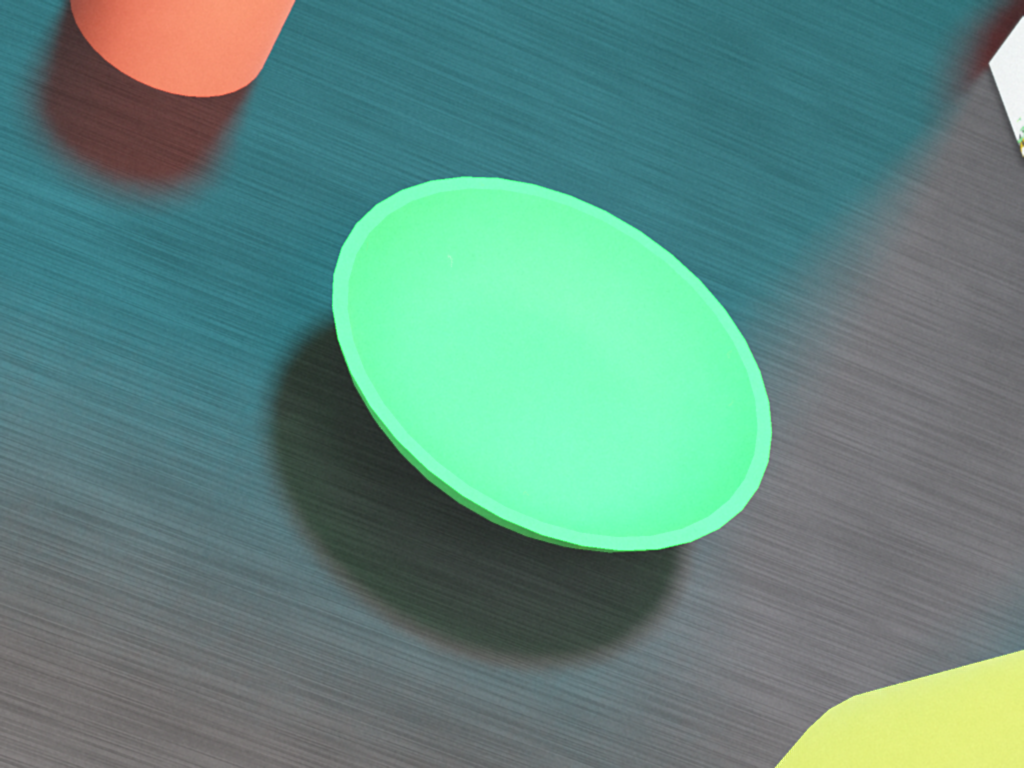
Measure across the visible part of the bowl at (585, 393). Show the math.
Actual span: about 9.2 cm
Edges: (356, 225), (741, 508)
Apparent span = sqrt((741 - 356)^2 + (508 - 225)^2) = 478 px
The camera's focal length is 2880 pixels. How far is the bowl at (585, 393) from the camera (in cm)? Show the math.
Depth = focal length * actual span / apparent span = 2880 * 9.2 / 478 = 55.4 cm
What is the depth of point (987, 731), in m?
0.338
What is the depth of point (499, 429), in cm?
56.2
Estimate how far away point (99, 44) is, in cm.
58.9
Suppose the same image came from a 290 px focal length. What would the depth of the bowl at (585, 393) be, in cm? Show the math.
Depth = focal length * actual span / apparent span = 290 * 9.2 / 478 = 5.6 cm
